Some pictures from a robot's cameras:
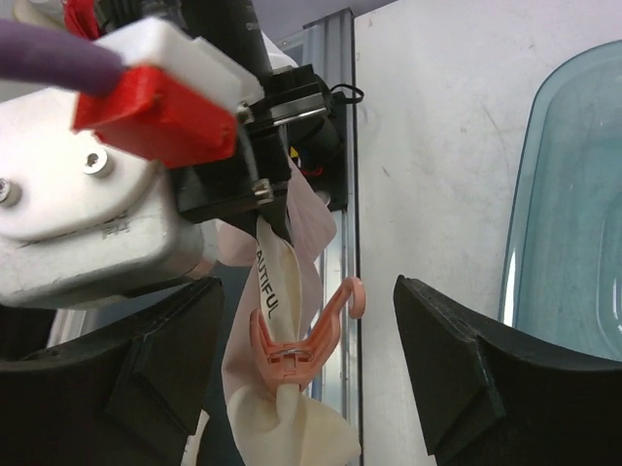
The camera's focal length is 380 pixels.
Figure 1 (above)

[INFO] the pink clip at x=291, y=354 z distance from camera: 154 mm.
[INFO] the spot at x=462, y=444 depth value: 87 mm.
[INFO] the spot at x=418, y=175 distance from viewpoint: 471 mm.
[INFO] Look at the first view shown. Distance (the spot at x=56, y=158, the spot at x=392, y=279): 396 mm.
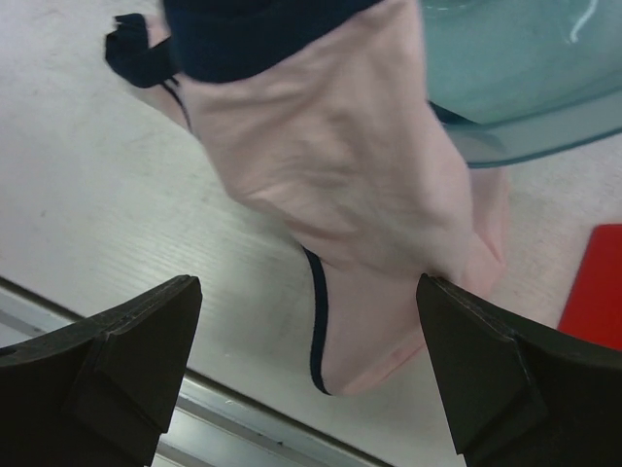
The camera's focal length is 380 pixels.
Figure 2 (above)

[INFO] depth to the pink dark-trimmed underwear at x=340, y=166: 124 mm.
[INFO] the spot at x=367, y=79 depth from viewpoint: 105 mm.
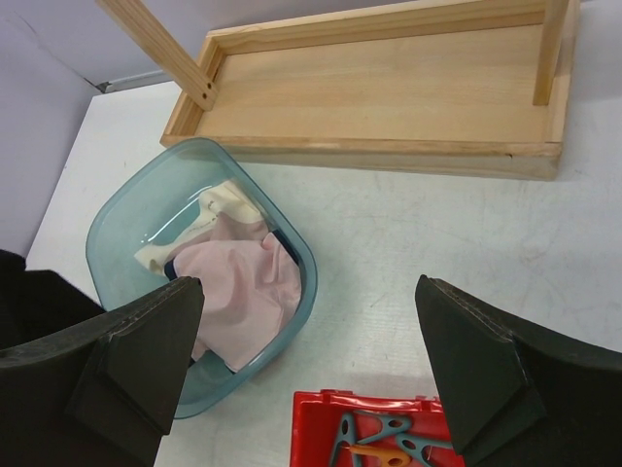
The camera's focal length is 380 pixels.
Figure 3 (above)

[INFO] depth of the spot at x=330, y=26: 585 mm.
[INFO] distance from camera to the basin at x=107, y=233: 564 mm.
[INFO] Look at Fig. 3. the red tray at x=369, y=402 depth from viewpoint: 333 mm.
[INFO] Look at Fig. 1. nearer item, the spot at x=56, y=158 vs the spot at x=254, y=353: The spot at x=56, y=158.
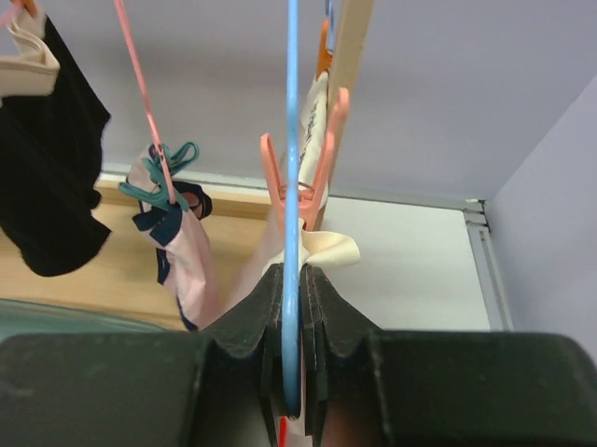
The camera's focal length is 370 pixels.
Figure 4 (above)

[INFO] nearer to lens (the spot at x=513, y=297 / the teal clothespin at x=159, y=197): The teal clothespin at x=159, y=197.
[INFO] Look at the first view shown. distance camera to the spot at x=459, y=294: 396 mm.
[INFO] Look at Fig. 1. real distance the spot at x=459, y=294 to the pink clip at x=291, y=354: 292 mm.
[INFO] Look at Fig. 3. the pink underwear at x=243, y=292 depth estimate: 454 mm.
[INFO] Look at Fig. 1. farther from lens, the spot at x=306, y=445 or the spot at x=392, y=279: The spot at x=392, y=279.
